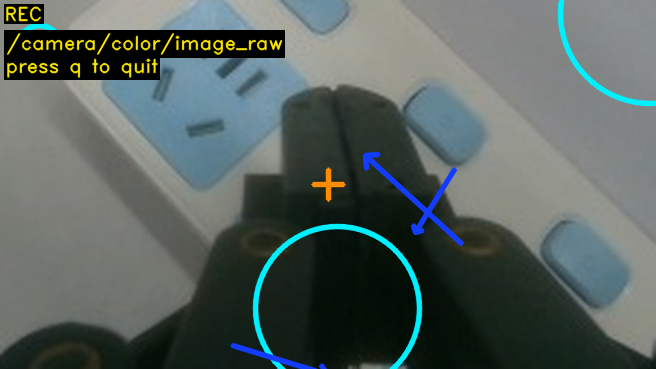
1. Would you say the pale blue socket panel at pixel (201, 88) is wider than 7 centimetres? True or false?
false
